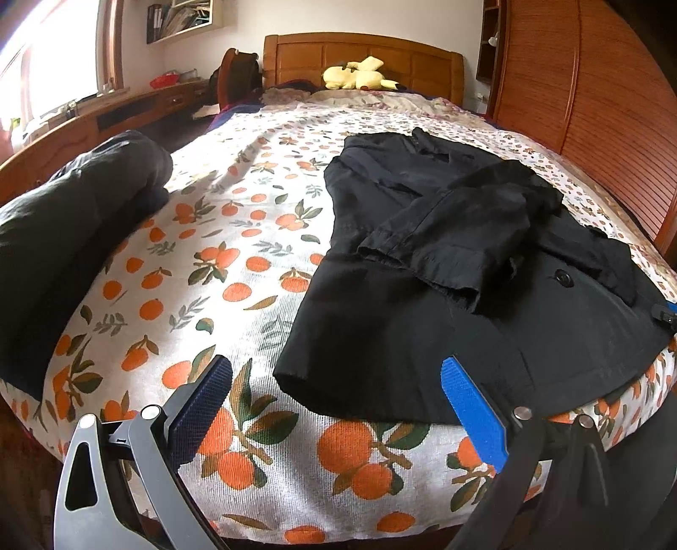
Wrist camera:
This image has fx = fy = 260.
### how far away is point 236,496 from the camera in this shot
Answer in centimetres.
Roughly 8.3 cm.

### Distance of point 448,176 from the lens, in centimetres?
36.9 cm or so.

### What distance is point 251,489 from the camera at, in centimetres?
Estimated at 8.7 cm.

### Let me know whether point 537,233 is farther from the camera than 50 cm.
nope

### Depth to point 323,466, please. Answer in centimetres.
About 9.5 cm.

